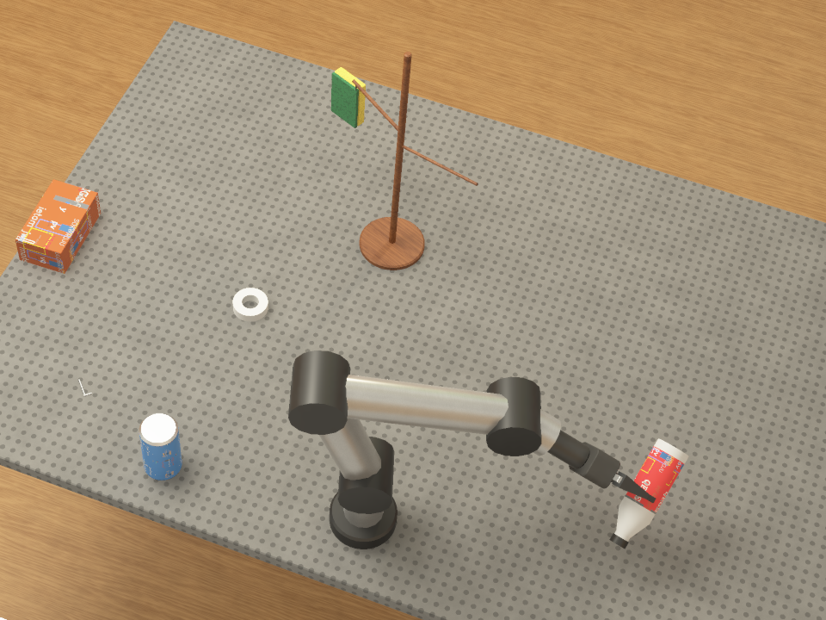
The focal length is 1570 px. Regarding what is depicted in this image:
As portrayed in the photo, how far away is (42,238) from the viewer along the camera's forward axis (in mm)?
2948

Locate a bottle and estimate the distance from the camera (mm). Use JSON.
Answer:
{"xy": [654, 485], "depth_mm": 2584}

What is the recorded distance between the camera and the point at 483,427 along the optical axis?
2.485 m

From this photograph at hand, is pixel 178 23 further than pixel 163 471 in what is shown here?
Yes

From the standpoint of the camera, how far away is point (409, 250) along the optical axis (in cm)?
305.2

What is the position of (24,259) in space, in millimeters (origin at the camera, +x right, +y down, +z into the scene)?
(-740, -96, 2987)

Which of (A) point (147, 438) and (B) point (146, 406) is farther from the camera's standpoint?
(B) point (146, 406)

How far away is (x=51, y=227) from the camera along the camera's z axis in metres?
2.965

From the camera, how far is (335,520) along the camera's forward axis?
266.5cm

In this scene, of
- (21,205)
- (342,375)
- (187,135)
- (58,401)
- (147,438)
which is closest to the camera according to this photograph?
(342,375)

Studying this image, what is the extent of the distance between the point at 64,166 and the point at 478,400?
2.257 meters

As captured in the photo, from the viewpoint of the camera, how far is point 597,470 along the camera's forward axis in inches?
100.06

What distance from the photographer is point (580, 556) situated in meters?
2.693

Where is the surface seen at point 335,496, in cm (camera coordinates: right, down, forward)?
(-13.2, 32.0, 269.3)

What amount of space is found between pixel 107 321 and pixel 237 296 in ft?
0.799

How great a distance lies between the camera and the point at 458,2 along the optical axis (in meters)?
4.886

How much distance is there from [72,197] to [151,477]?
616 millimetres

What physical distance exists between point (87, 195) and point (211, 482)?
2.149 ft
